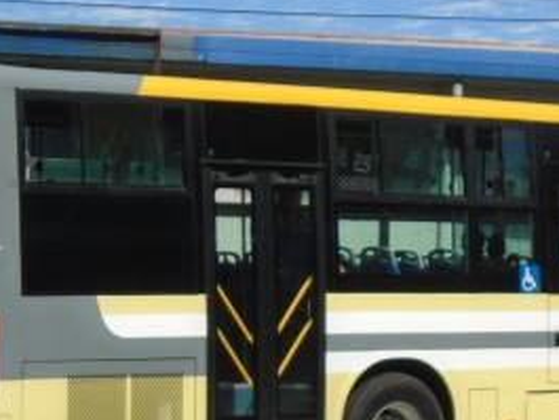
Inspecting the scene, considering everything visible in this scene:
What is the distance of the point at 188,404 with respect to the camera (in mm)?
15171

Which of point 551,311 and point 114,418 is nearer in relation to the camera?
point 114,418

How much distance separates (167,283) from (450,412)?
3083 mm

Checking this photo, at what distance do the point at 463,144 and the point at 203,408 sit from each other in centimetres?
343

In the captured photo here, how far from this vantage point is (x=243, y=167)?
15.8 metres

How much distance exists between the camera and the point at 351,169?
1636 centimetres

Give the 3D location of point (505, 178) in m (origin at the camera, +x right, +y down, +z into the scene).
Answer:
(1.91, -0.27, 17.39)

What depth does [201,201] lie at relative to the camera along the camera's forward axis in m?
15.5

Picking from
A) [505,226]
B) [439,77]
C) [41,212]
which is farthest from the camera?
[439,77]

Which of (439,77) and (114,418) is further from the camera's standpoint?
(439,77)

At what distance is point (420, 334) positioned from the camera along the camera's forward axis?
16.7 meters

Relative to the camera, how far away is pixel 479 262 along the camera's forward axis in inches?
675

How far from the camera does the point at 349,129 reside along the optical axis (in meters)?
16.4

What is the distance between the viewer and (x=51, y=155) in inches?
579

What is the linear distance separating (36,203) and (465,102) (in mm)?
4279

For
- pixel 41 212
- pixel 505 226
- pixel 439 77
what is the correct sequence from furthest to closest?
pixel 439 77
pixel 505 226
pixel 41 212

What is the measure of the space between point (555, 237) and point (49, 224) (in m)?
5.08

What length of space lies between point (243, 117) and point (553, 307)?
360 cm

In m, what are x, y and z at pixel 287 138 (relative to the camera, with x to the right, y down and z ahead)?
(0.07, -0.56, 16.04)

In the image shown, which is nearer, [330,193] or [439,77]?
[330,193]

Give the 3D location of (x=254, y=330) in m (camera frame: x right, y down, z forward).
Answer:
(-0.19, 0.91, 15.67)

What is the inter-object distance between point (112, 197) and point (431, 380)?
3449mm

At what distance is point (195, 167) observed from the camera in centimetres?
1544
